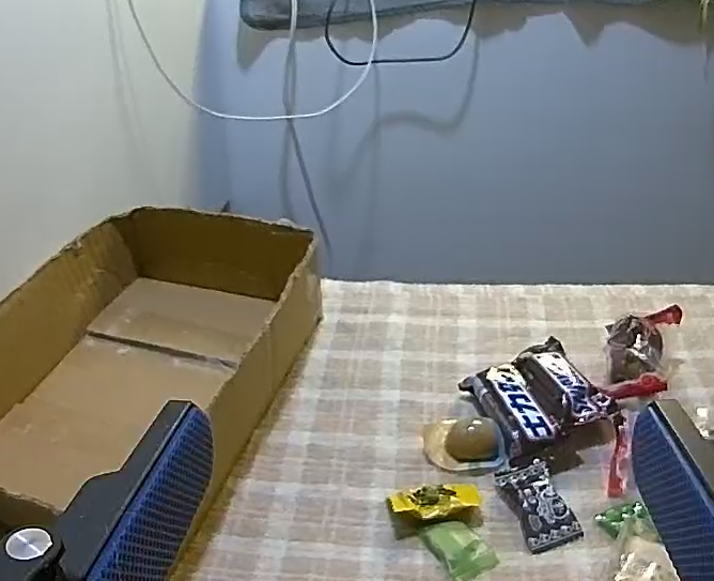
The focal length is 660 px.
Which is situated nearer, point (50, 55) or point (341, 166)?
point (50, 55)

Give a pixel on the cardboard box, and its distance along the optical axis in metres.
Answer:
(113,357), 0.425 metres

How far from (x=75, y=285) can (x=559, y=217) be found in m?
0.658

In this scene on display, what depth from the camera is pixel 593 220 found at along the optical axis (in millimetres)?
872

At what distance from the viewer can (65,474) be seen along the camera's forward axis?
0.337 m

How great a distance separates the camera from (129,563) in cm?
8.3

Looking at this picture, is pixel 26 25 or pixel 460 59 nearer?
pixel 26 25

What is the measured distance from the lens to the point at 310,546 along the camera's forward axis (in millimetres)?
303

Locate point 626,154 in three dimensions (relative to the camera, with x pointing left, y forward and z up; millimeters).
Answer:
(-361, 817, 179)

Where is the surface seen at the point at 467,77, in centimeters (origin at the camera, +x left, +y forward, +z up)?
(-13.8, 79.7, 26.9)

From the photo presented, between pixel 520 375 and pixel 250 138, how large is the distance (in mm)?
614

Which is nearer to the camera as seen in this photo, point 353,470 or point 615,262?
point 353,470

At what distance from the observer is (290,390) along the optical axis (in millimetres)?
404

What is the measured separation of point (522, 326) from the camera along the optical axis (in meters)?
0.446

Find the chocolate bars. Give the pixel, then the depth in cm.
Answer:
(536, 395), 36.6 cm

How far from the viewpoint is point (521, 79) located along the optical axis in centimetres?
78.8

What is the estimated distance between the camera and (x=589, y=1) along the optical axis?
0.719 m

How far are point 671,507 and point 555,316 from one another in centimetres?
37.1

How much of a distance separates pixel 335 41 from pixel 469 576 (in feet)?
2.234
